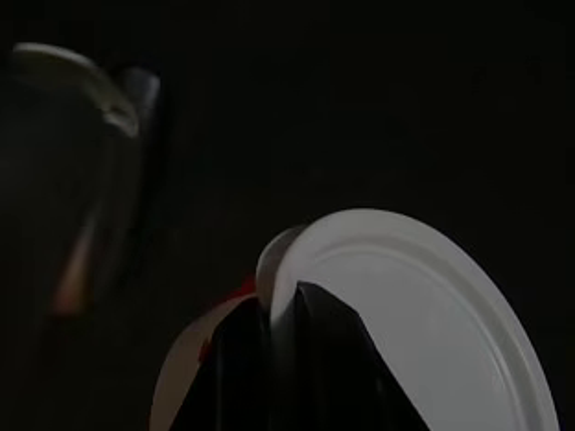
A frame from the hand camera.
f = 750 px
From the spot at (246,166), how far is the spot at (454,269) in cm? Number only. Answer: 51.6
Camera-to-spot at (170,37) range in cm? Number only. Answer: 63.4
From this vantage point, how far off is the spot at (398,339) in cm? Number only. Answer: 14.0
depth of the spot at (214,185)
Answer in cm. Number only. Answer: 64.9
Is the spot at (146,65) nearer to the camera than the spot at (454,269), or the other way round? Answer: spot at (454,269)
What depth would a depth sensor at the camera report for the spot at (246,166) in cm? Number only. Answer: 65.3
does the camera sit more than 20 cm from the spot at (295,330)
(yes/no) Answer: no
